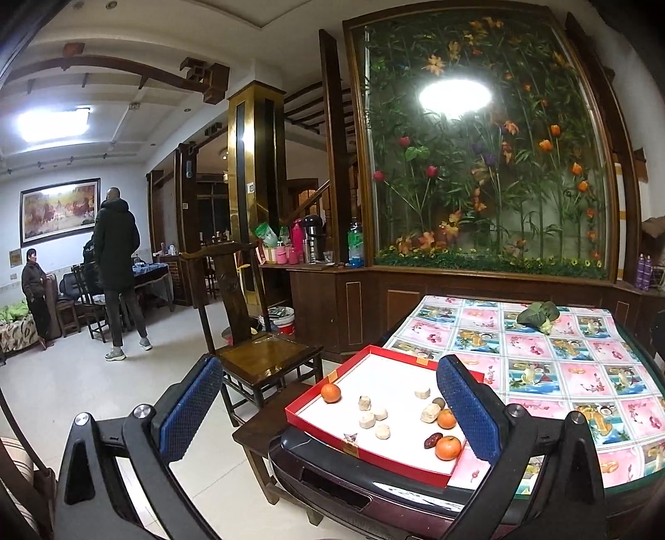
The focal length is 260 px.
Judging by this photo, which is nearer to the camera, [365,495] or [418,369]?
[365,495]

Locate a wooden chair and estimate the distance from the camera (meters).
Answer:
[257, 356], 1.098 meters

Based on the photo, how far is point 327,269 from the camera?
5.753 ft

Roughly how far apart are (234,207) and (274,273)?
0.76 metres

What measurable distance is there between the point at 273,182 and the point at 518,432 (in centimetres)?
244.8

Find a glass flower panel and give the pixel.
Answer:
[478,166]

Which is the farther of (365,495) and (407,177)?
(407,177)

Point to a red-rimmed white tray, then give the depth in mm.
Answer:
(320, 428), 306 mm

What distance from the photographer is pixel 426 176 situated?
4.789 feet

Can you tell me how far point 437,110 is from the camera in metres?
1.29

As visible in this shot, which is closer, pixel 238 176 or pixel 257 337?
pixel 257 337

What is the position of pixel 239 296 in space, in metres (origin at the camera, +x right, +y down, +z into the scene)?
(-0.449, 0.074, 1.216)

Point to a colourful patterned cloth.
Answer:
(582,373)

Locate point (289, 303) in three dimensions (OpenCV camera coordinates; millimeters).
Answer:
(-378, 203, 2355)

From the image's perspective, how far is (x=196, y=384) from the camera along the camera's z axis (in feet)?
0.27

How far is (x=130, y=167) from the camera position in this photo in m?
3.40

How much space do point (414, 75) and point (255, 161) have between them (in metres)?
1.50

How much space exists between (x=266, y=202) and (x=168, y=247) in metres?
2.41

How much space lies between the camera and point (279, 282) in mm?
2348

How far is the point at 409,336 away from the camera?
62.6 centimetres

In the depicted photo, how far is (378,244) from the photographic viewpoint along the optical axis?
1.76 meters
